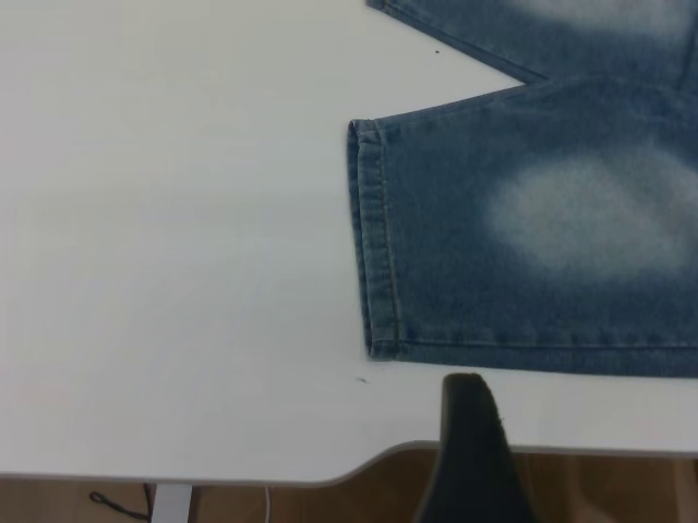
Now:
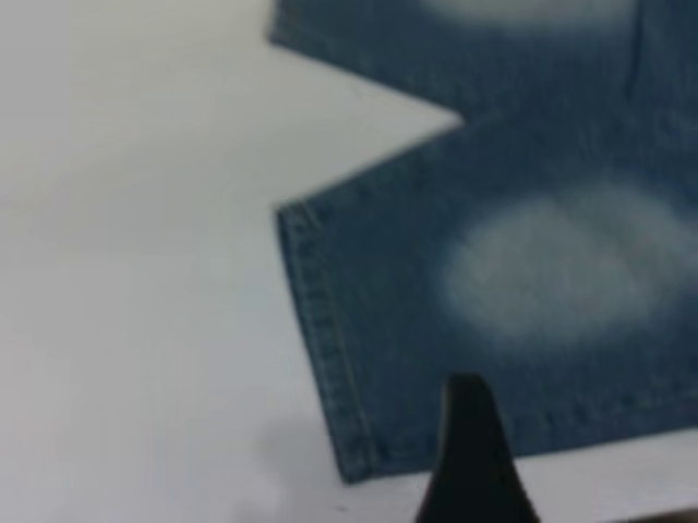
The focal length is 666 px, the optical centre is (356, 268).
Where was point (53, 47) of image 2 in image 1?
out of view
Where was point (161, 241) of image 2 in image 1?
[241, 135]
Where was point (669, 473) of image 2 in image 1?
[667, 384]
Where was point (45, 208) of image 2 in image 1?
[150, 97]
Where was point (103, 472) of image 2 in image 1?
[149, 295]
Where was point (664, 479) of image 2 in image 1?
[662, 389]
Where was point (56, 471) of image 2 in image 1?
[108, 287]
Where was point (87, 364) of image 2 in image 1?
[156, 212]
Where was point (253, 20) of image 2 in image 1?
out of view
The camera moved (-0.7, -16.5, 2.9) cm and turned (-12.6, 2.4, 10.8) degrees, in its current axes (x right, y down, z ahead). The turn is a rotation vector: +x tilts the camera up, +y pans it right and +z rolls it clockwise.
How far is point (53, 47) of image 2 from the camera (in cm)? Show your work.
Match in image 1: out of view, so can't triangulate
Depth ~ 47.8 cm
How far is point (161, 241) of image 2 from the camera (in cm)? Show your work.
Match in image 1: (241, 135)
Lens distortion: small
Without the rotation = (241, 135) rotated by (12.6, -2.4, -10.8) degrees = (164, 1)
Disparity in y = 1 - 241 = -240 px
Pixels from centre = 1 - 268 = -267 px
Depth = (focal length * move down - pixels from centre * move ahead) / disparity = (666 * (-16.5) - (-267) * 2.9) / (-240) = (-10989 - (-774.3)) / (-240) = -10214.7 / (-240) = 42.6 cm
